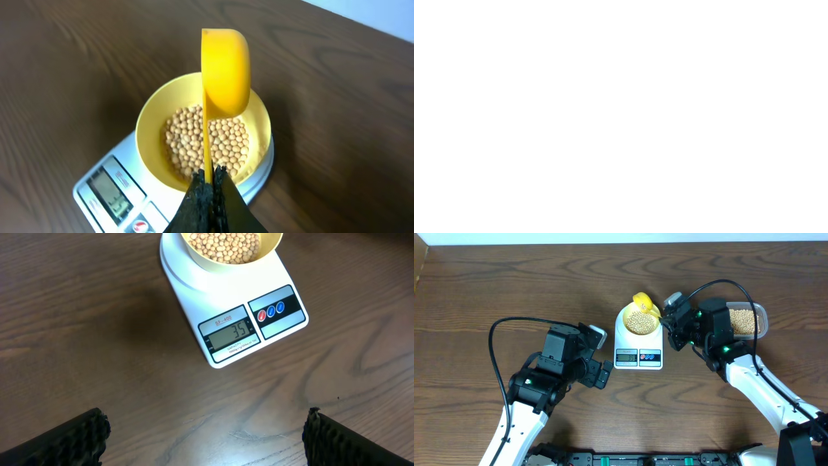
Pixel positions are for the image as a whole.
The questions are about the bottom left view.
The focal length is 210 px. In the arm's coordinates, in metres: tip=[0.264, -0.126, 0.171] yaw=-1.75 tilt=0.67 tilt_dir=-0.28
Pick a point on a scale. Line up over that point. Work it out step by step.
Scale: at (193, 285)
Where the gripper would land: (195, 403)
Offset right in the image ≈ -0.008 m
Offset up in the image ≈ 0.146 m
Image right, in the arm's axes = (cos(yaw), sin(yaw)) = (cos(-1.75), sin(-1.75)) = (-0.178, -0.984)
Image up, in the arm's axes = (-sin(yaw), cos(yaw)) = (0.984, -0.178)
Move = offset right * image right + offset up * image up = -0.008 * (-0.178, -0.984) + 0.146 * (0.984, -0.178) = (0.145, -0.018) m
New position = tip + move = (0.264, -0.126) + (0.145, -0.018) = (0.409, -0.144) m
Length of the move = sqrt(0.145^2 + (-0.018)^2) = 0.146 m
Lined up to begin with (within 0.02 m)? 0.146 >= 0.02, so no
